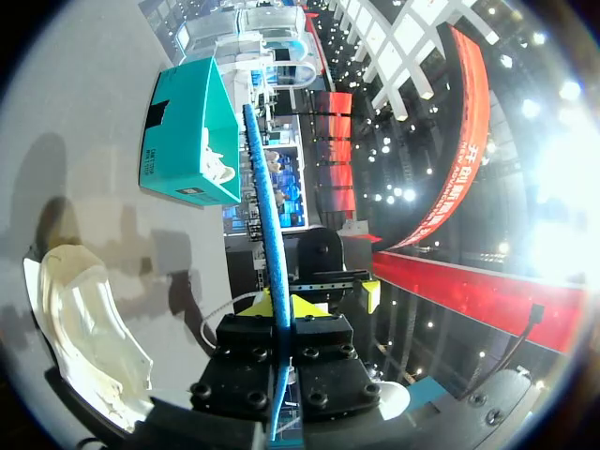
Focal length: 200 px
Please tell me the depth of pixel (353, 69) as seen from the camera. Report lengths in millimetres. Somewhere near 5581 mm.
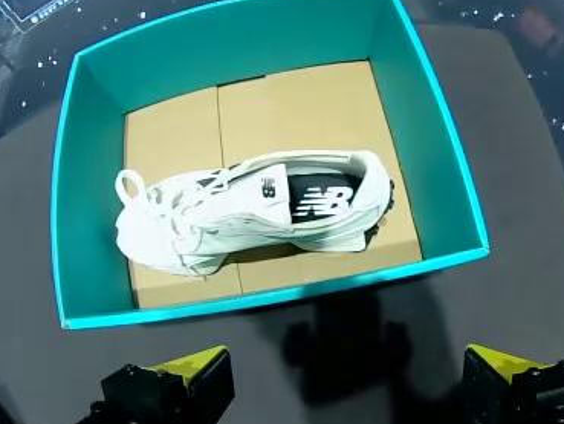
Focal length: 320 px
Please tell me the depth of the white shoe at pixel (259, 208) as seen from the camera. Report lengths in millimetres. Somewhere near 269 mm.
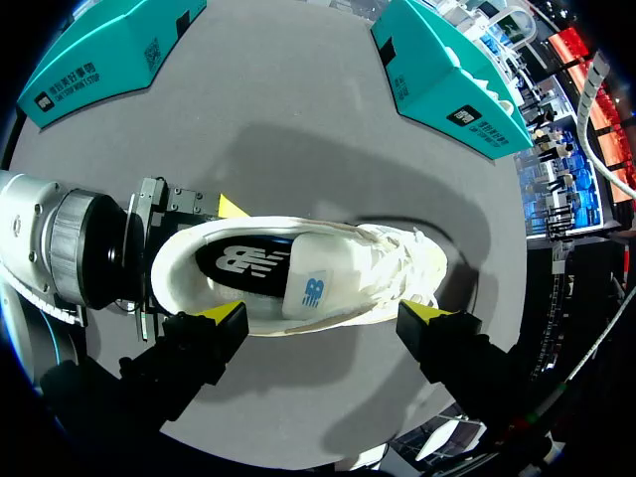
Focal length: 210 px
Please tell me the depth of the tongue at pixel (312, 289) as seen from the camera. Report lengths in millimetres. Somewhere near 132 mm.
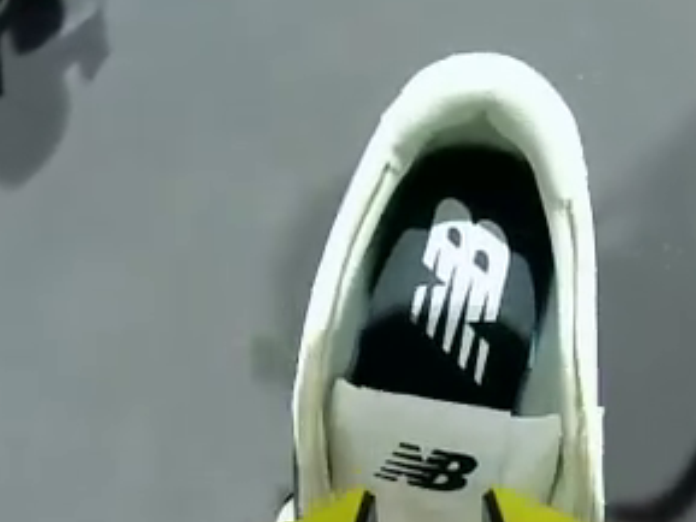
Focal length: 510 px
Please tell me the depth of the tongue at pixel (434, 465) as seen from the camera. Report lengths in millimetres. Somewhere near 107 mm.
